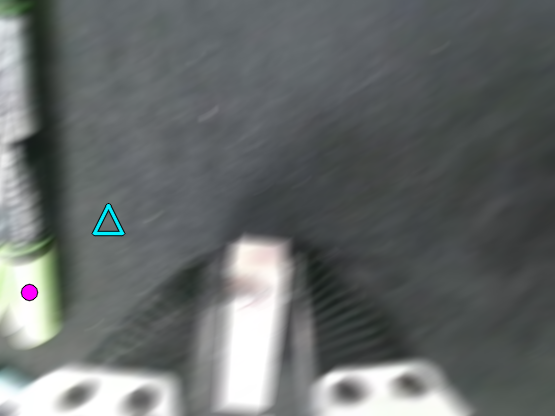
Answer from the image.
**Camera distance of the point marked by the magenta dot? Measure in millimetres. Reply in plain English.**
The estimated depth of the point marked by the magenta dot from the camera is 125 mm.

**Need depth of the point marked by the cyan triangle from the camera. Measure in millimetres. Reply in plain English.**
Seen from the camera, the point marked by the cyan triangle lies at a depth of 118 mm.

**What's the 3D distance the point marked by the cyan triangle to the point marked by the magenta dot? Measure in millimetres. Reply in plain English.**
Straight-line distance, the point marked by the cyan triangle to the point marked by the magenta dot: 37 mm.

